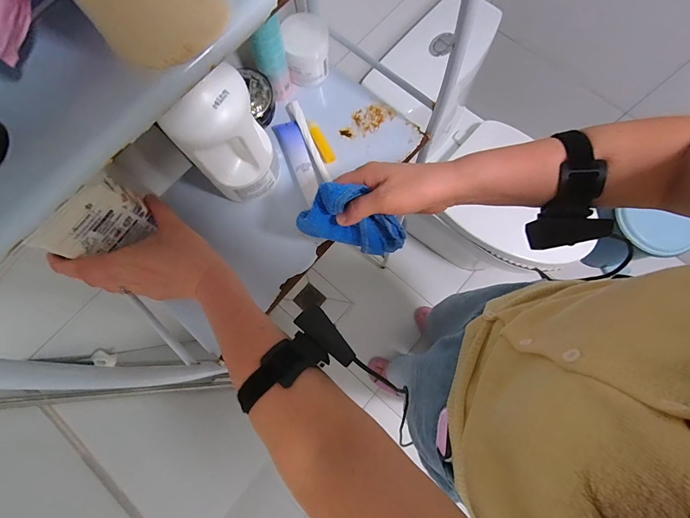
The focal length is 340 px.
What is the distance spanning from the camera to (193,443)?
64.0cm

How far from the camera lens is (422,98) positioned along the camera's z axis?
464 millimetres

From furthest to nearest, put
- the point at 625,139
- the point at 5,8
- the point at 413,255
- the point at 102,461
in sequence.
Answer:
the point at 413,255, the point at 102,461, the point at 625,139, the point at 5,8

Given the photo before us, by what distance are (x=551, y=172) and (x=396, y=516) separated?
0.301 metres

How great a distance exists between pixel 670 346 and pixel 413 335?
111.7cm

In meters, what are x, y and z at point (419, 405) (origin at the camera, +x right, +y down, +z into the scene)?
(0.114, 0.224, 0.519)

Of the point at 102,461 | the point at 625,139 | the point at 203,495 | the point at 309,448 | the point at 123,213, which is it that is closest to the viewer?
the point at 309,448

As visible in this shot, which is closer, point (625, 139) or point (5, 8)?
point (5, 8)

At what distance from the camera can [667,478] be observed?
154mm

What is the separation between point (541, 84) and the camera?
1.221 m

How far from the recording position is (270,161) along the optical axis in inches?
17.10

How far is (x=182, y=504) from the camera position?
1.799 ft

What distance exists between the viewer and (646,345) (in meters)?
0.219

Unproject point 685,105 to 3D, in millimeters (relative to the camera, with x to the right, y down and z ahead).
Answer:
(1018, -459, 1015)

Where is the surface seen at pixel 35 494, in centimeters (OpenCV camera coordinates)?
(-38.3, 29.2, 42.0)

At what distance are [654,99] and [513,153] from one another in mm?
1162

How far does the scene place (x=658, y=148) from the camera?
28.1cm

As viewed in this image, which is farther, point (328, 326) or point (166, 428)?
point (166, 428)

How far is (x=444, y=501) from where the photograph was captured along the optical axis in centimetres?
23.3

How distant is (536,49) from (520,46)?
50 mm

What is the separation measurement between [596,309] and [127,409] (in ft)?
2.333

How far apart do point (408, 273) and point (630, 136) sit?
42.74 inches
